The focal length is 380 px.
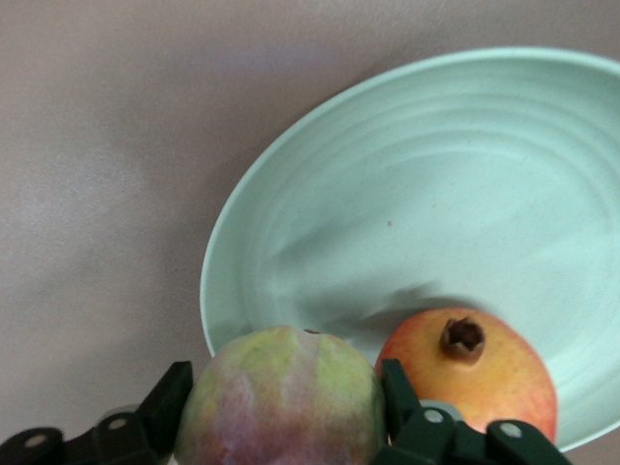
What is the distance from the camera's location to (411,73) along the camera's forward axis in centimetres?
14.4

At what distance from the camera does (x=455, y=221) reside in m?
0.18

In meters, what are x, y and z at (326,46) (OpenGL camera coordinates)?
(0.007, 0.075, -0.154)

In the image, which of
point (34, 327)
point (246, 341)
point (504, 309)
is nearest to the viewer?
point (246, 341)

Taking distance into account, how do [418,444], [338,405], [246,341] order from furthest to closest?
[246,341], [338,405], [418,444]

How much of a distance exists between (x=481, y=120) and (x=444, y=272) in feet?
0.25

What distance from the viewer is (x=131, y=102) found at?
0.17m

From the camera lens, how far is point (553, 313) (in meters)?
0.20

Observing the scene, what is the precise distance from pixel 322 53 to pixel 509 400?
0.16m

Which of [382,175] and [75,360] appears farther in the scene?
[75,360]

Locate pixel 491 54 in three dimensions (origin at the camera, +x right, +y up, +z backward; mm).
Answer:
(67, 66, -139)

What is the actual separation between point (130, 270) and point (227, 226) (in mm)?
72

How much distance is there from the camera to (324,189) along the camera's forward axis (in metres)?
0.18

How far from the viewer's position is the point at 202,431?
0.12 metres

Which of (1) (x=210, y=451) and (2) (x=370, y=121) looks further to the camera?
(2) (x=370, y=121)

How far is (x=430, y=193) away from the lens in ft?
0.58

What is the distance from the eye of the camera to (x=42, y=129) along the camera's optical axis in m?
0.17

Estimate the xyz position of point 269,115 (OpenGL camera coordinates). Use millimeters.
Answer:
(-18, 51, -167)

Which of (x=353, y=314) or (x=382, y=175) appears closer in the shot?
(x=382, y=175)

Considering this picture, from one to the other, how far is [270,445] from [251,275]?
94mm

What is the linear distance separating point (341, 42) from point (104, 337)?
20.9 centimetres

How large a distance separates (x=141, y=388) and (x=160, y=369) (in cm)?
2.5

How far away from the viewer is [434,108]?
15.5 cm
